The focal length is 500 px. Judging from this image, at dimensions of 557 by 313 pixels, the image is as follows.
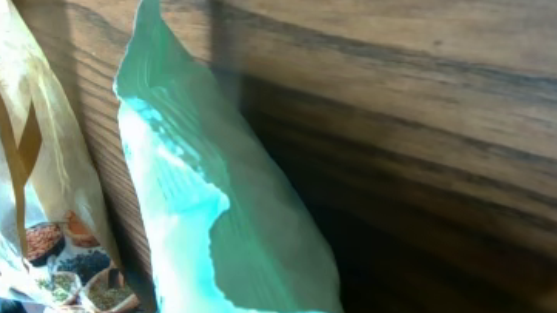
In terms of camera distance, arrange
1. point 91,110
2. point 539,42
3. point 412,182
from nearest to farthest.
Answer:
1. point 539,42
2. point 412,182
3. point 91,110

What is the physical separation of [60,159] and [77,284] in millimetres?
45

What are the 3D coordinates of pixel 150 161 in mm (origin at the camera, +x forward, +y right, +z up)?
(81, -21, -1)

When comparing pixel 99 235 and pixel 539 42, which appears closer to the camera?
pixel 539 42

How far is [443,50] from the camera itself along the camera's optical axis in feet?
0.207

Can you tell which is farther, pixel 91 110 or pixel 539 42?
pixel 91 110

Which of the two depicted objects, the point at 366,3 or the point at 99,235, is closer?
the point at 366,3

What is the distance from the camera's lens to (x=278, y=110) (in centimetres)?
9.3

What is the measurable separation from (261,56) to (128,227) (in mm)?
117

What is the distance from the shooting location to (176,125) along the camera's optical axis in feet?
0.264

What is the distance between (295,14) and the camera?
8.1 cm

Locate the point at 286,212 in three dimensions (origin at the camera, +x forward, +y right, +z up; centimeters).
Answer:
(8.3, 0.1, -0.9)

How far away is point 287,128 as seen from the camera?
0.304 ft

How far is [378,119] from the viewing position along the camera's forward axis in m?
0.075

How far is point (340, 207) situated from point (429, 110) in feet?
0.091

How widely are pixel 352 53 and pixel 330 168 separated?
0.022 m

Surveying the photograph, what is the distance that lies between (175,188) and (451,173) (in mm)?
41

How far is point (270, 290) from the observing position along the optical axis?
69 mm

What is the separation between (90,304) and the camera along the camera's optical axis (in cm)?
18.0

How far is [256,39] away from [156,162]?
1.15 inches

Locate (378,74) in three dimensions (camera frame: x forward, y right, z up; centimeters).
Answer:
(7.2, 1.4, 1.2)

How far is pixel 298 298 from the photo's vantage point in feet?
0.228

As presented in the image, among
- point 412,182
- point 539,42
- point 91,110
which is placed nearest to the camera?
point 539,42
